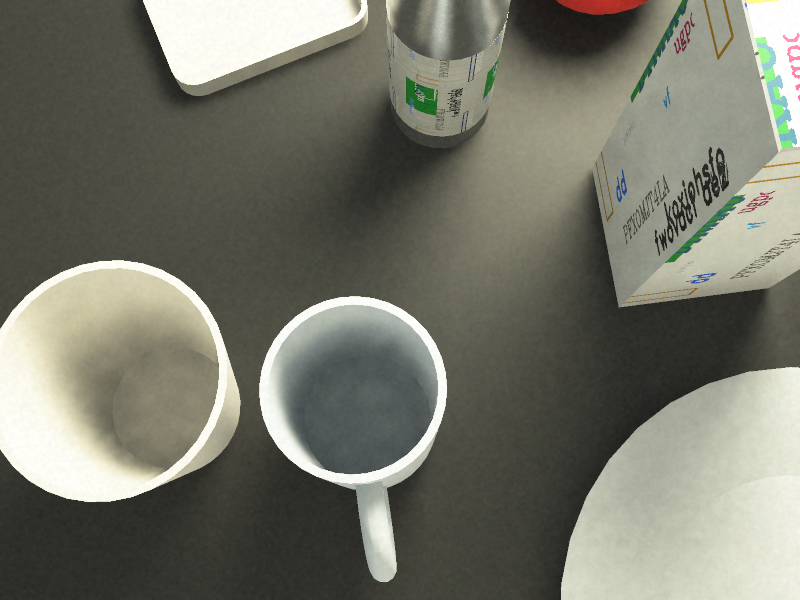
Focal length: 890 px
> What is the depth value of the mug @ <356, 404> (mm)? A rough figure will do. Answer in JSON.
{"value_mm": 420}
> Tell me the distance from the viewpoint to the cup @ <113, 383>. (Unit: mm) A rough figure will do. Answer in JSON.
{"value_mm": 418}
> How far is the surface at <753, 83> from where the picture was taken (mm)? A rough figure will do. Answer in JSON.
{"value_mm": 256}
